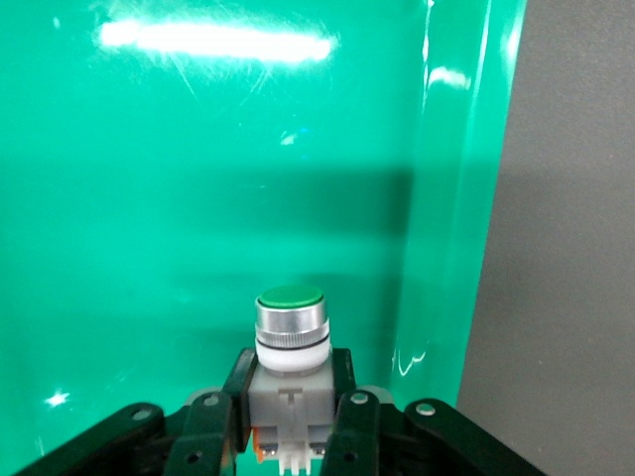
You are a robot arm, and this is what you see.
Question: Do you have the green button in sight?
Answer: Yep

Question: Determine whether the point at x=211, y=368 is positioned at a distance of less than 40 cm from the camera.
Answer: Yep

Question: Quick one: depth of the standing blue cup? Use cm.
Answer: I can't answer that: there isn't a standing blue cup in the photo.

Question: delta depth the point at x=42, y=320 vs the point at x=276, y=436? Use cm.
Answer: Depth difference is 5.5 cm.

